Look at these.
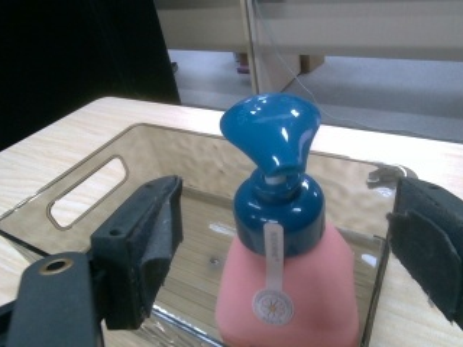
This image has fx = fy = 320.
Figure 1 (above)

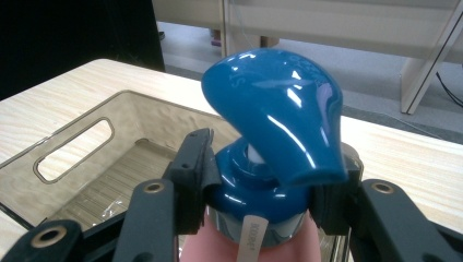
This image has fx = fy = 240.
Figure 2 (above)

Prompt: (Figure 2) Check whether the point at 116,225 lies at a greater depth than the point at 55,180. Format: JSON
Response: {"result": false}

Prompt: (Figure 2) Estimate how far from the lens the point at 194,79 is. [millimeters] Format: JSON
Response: {"result_mm": 1737}

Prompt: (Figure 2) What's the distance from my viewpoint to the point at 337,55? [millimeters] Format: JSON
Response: {"result_mm": 1943}

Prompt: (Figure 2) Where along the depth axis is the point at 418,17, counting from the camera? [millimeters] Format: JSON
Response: {"result_mm": 1066}

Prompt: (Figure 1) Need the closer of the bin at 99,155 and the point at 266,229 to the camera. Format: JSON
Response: {"result": "point at 266,229"}

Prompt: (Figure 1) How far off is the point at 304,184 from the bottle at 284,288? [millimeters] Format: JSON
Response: {"result_mm": 43}

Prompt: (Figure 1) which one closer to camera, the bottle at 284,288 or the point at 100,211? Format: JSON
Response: {"result": "bottle at 284,288"}

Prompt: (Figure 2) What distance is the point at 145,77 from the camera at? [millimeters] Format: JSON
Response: {"result_mm": 463}

